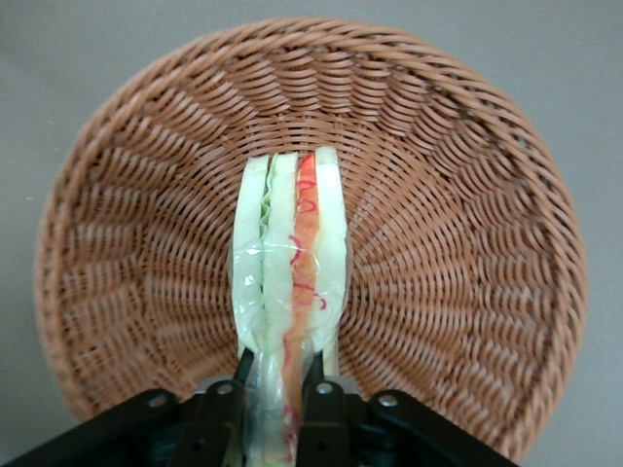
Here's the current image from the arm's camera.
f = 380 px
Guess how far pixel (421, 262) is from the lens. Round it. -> Depth: 24cm.
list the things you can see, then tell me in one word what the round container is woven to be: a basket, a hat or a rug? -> basket
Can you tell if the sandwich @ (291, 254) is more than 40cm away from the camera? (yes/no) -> No.
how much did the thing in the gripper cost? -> i can't tell its price from the photo.
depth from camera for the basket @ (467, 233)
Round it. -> Depth: 23cm.
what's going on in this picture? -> a black gripper is holding a plastic-wrapped sandwich over a round brown wicker basket on a grey surface.
